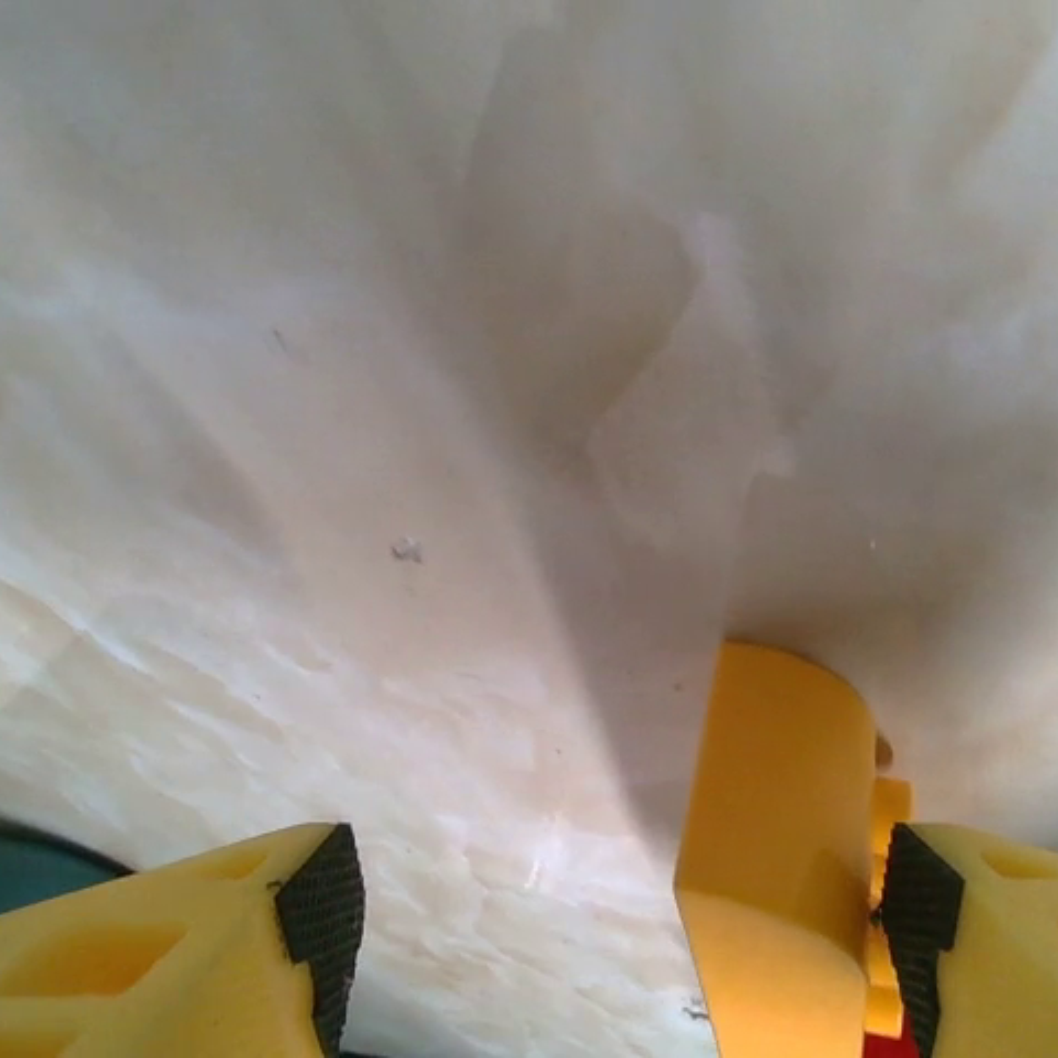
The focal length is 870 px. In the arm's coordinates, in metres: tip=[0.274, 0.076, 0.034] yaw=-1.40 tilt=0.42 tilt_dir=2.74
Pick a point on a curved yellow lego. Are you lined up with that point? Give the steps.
Curved yellow lego: pixel (774, 860)
Going straight down, the gripper lands at: (673, 666)
Error right in the picture ≈ 0.015 m
Error up in the picture ≈ 0.008 m, ignoring height (the point only appears below the landing spot because of the viewpoint)
Picture right, in the arm's axes = (cos(yaw), sin(yaw)) = (cos(-1.40), sin(-1.40)) = (0.170, -0.985)
Picture up, in the arm's axes = (-sin(yaw), cos(yaw)) = (0.985, 0.170)
Move = error right · picture right + error up · picture up = 0.015 · (0.170, -0.985) + 0.008 · (0.985, 0.170) = (0.010, -0.013) m
Goal = tip + move = (0.274, 0.076) + (0.010, -0.013) = (0.284, 0.063) m
Length of the move = √(0.010² + (-0.013)²) = 0.016 m
Lined up (within 0.02 m)? 0.016 < 0.02, so yes
